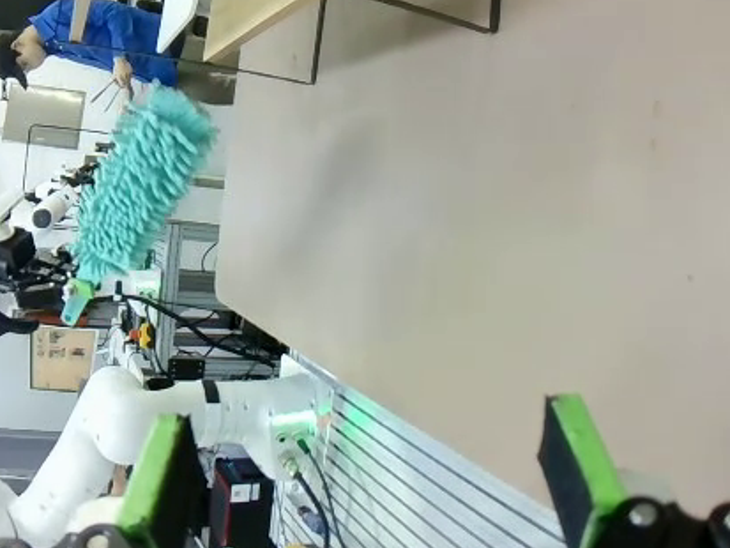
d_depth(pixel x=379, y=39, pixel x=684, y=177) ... 14.0 inches.
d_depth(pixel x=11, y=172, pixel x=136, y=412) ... 159.0 inches.
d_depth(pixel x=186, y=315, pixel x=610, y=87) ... 88.2 inches.
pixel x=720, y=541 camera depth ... 3.4 inches.
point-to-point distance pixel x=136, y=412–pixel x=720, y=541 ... 39.1 inches.
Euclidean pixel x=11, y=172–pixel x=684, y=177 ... 227.9 inches.
